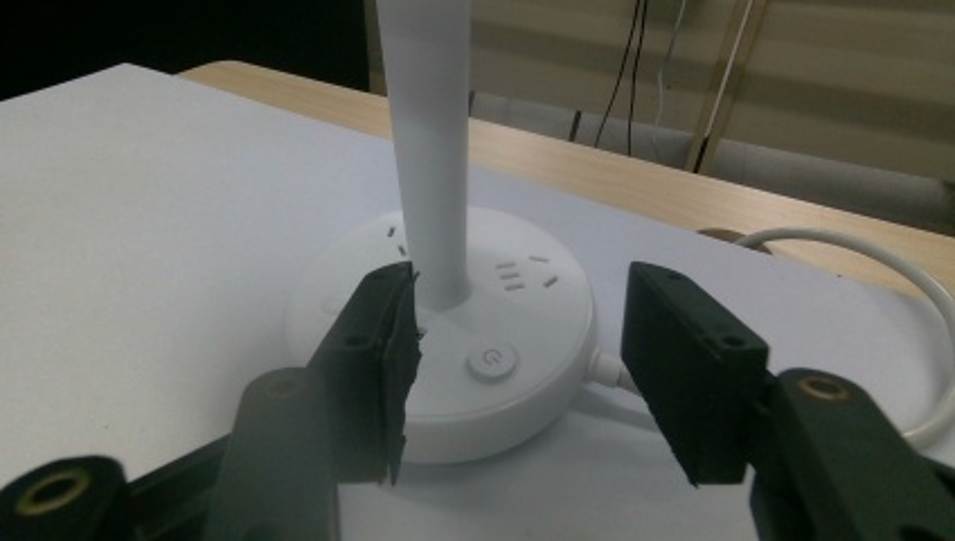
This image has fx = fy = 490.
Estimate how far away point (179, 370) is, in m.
0.190
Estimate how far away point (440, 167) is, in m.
0.139
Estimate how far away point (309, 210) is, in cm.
27.4
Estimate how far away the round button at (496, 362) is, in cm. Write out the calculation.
Physical size ≈ 1.6 cm
Endpoints: (467, 362), (516, 362)
Size in the image = 516 − 467 = 49 px
Distance from the camera = focal length × physical size / size in the image = 490 × 1.6 / 49 = 16.0 cm
